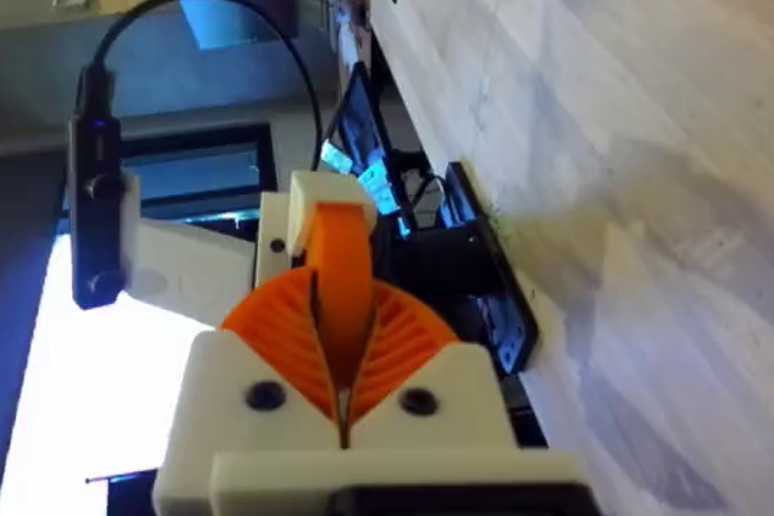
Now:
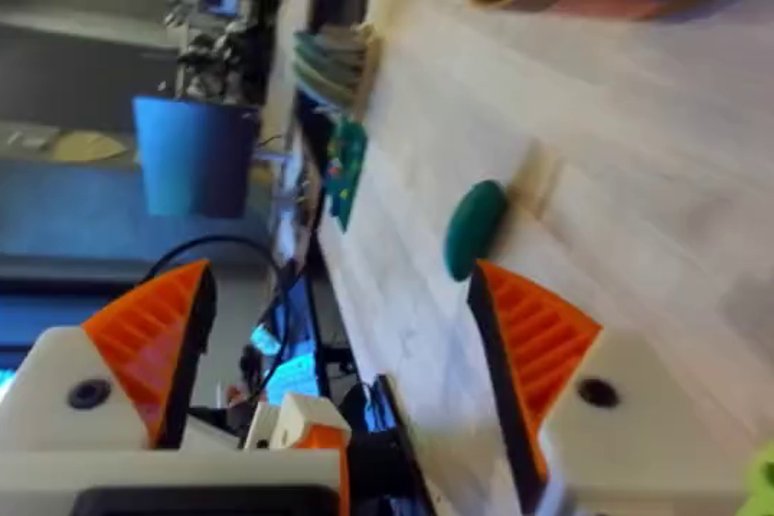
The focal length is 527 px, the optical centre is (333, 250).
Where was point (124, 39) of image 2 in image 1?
out of view
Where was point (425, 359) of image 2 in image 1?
[505, 126]
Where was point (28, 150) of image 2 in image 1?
[73, 9]
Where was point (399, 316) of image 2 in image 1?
[468, 81]
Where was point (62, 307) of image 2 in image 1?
[152, 164]
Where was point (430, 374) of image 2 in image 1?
[512, 144]
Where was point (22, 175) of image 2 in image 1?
[76, 36]
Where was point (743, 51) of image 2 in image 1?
out of view
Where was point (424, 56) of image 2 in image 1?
out of view
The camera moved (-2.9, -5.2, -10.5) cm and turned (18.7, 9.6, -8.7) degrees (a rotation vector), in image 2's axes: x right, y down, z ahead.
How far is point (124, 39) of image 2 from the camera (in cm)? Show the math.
Same point in image 1: out of view, so can't triangulate
Depth ≈ 502.5 cm
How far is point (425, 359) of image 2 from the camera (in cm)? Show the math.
Same point in image 1: (505, 126)
Lens distortion: small
With the camera's turn undone = (505, 126) rotated by (-18.7, -9.6, 8.7) degrees = (412, 321)
Parallax in y = 321 - 359 = -38 px
Pixels from centre = 321 - 250 = 71 px
Depth = (focal length · move down - pixels from centre · move ahead) / parallax = (527 · (-5.2) - 71 · (-10.5)) / (-38) = (-2740.4 - (-745.5)) / (-38) = -1994.9 / (-38) = 52.5 cm
